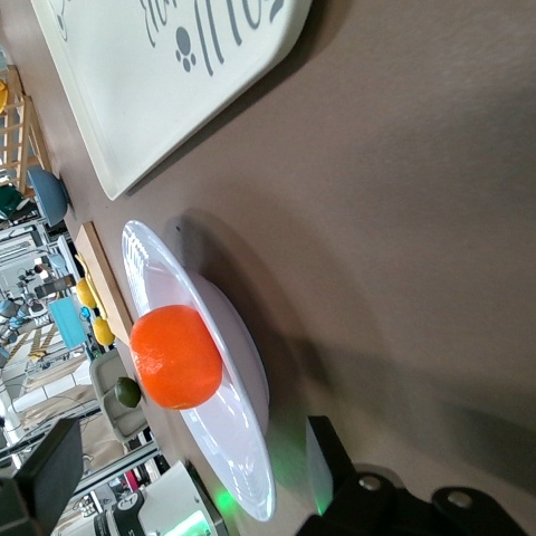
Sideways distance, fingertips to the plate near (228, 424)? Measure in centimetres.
About 1.7 cm right.
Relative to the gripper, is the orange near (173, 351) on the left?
Yes
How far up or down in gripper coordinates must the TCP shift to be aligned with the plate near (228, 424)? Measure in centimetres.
It's 8.1 cm down in the gripper's frame.
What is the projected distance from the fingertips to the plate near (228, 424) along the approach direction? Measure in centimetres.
16.5 cm from the fingertips.
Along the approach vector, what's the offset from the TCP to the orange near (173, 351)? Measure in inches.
Close to 4.5 in.
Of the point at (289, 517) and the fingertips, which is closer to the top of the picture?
The fingertips are nearer the top of the picture than the point at (289, 517).
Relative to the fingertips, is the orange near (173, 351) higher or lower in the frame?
In the frame, the orange near (173, 351) appears higher than the fingertips.
